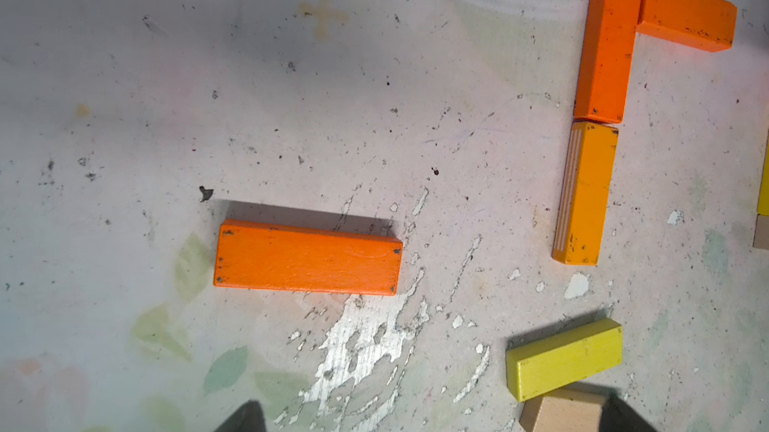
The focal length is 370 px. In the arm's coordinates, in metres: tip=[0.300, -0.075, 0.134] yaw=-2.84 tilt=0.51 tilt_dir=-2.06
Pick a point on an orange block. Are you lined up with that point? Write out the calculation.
Orange block: pixel (267, 256)
Going straight down, the gripper lands at: (355, 274)
Error right in the picture ≈ -0.042 m
Error up in the picture ≈ 0.013 m
Picture right, in the arm's axes = (cos(yaw), sin(yaw)) = (cos(-2.84), sin(-2.84)) = (-0.955, -0.297)
Picture up, in the arm's axes = (-sin(yaw), cos(yaw)) = (0.297, -0.955)
Move = error right · picture right + error up · picture up = -0.042 · (-0.955, -0.297) + 0.013 · (0.297, -0.955) = (0.044, 0.000) m
Target = tip + move = (0.300, -0.075) + (0.044, 0.000) = (0.344, -0.075) m
Length of the move = √(0.044² + 0.000²) = 0.044 m
Lined up (within 0.02 m)? 0.044 ≥ 0.02, so no
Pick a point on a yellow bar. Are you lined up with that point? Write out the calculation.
Yellow bar: pixel (567, 357)
Going straight down, the gripper lands at: (355, 274)
Error right in the picture ≈ 0.141 m
Error up in the picture ≈ -0.071 m
Picture right, in the arm's axes = (cos(yaw), sin(yaw)) = (cos(-2.84), sin(-2.84)) = (-0.955, -0.297)
Picture up, in the arm's axes = (-sin(yaw), cos(yaw)) = (0.297, -0.955)
Move = error right · picture right + error up · picture up = 0.141 · (-0.955, -0.297) + (-0.071) · (0.297, -0.955) = (-0.156, 0.026) m
Target = tip + move = (0.300, -0.075) + (-0.156, 0.026) = (0.144, -0.049) m
Length of the move = √((-0.156)² + 0.026²) = 0.158 m
Lined up (within 0.02 m)? 0.158 ≥ 0.02, so no
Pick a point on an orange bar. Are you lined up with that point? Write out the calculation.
Orange bar: pixel (685, 15)
Going straight down, the gripper lands at: (355, 274)
Error right in the picture ≈ 0.222 m
Error up in the picture ≈ 0.144 m
Picture right, in the arm's axes = (cos(yaw), sin(yaw)) = (cos(-2.84), sin(-2.84)) = (-0.955, -0.297)
Picture up, in the arm's axes = (-sin(yaw), cos(yaw)) = (0.297, -0.955)
Move = error right · picture right + error up · picture up = 0.222 · (-0.955, -0.297) + 0.144 · (0.297, -0.955) = (-0.169, -0.203) m
Target = tip + move = (0.300, -0.075) + (-0.169, -0.203) = (0.131, -0.278) m
Length of the move = √((-0.169)² + (-0.203)²) = 0.264 m
Lined up (within 0.02 m)? 0.264 ≥ 0.02, so no
